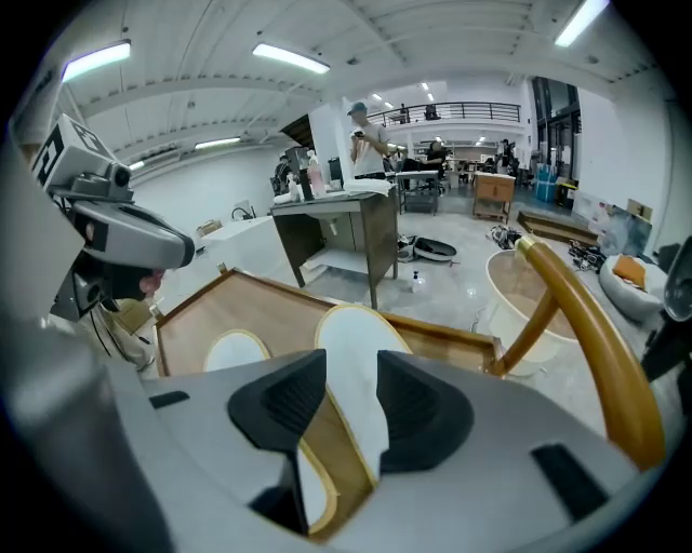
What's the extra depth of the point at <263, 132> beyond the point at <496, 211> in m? 1.26
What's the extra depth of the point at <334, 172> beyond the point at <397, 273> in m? 2.25
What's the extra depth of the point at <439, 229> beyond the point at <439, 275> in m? 0.82
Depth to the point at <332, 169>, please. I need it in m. 3.60
